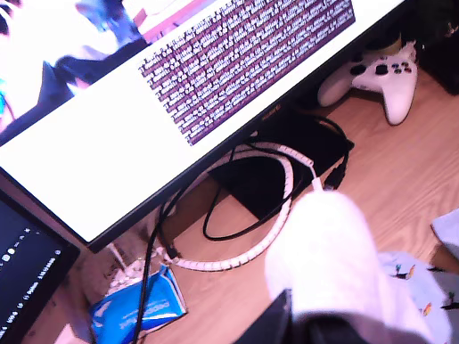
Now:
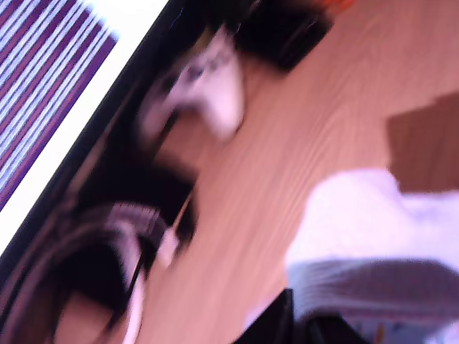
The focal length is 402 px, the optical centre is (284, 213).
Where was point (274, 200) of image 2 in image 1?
[411, 187]
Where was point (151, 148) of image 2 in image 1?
[320, 113]
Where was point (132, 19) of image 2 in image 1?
[364, 15]
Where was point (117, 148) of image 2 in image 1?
[293, 105]
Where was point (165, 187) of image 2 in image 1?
[324, 146]
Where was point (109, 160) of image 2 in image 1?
[284, 112]
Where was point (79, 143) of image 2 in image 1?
[293, 90]
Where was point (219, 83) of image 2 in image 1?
[399, 84]
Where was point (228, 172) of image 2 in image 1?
[378, 153]
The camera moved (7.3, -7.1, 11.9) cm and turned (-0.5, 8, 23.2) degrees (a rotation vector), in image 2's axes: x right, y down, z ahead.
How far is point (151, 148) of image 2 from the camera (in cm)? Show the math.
Same point in image 1: (320, 113)
Lens distortion: small
Without the rotation = (320, 113) rotated by (0.5, -8, -23.2) degrees = (222, 114)
Parallax in x = 222 − 151 = 71 px
Pixels from centre = 222 − 284 = -62 px
Depth = (focal length × move right − pixels from centre × move ahead) / parallax = (402 × 7.3 − (-62) × 11.9) / 71 = (2934.6 − (-737.8)) / 71 = 3672.4 / 71 = 51.7 cm
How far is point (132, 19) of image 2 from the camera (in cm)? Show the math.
Same point in image 1: (364, 15)
Lens distortion: small
Without the rotation = (364, 15) rotated by (0.5, -8, -23.2) degrees = (224, 7)
Parallax in x = 224 − 132 = 92 px
Pixels from centre = 224 − 284 = -60 px
Depth = (focal length × move right − pixels from centre × move ahead) / parallax = (402 × 7.3 − (-60) × 11.9) / 92 = (2934.6 − (-714)) / 92 = 3648.6 / 92 = 39.7 cm
